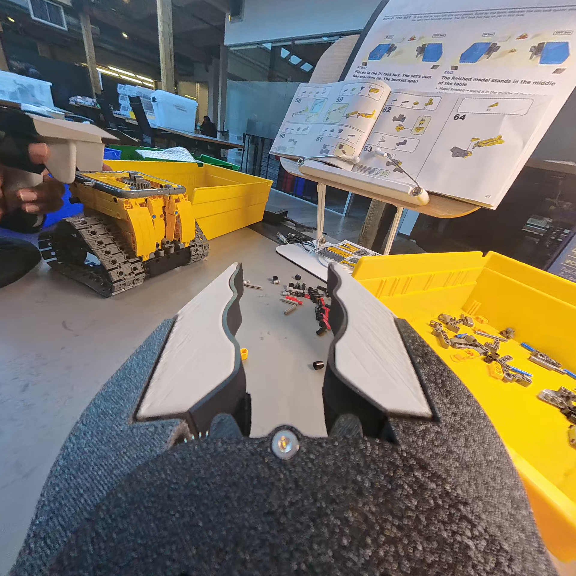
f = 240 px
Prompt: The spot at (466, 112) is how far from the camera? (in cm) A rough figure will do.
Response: about 30 centimeters

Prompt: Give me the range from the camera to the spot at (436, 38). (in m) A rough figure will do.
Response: about 0.33 meters

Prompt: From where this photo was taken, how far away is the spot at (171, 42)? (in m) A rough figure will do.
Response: about 4.20 meters

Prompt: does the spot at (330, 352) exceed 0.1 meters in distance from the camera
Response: nope

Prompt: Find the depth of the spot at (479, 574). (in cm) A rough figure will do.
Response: about 4 centimeters

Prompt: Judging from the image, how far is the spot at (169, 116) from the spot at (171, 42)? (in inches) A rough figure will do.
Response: about 75 inches

